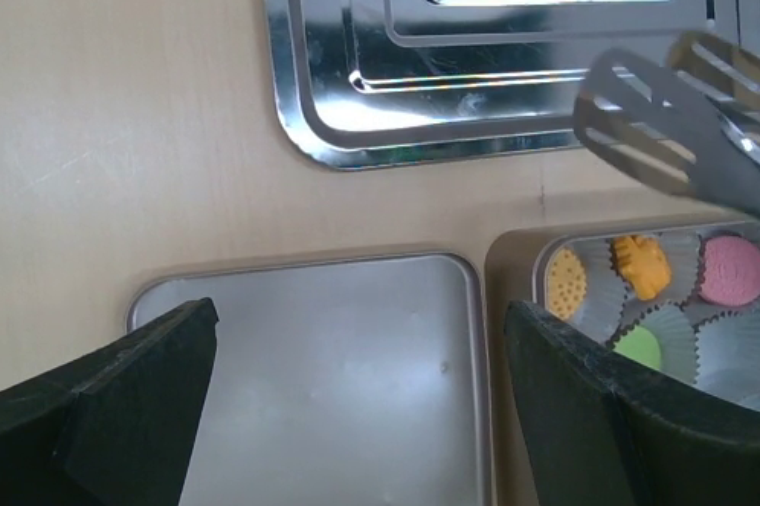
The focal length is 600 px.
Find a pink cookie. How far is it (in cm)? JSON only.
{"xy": [736, 267], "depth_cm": 36.3}
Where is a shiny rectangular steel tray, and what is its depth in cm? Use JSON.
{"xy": [417, 54], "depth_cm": 32.2}
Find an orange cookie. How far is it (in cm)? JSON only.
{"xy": [566, 282], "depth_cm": 34.2}
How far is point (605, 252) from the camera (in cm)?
33.4
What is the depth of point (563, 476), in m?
0.104
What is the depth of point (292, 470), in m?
0.315
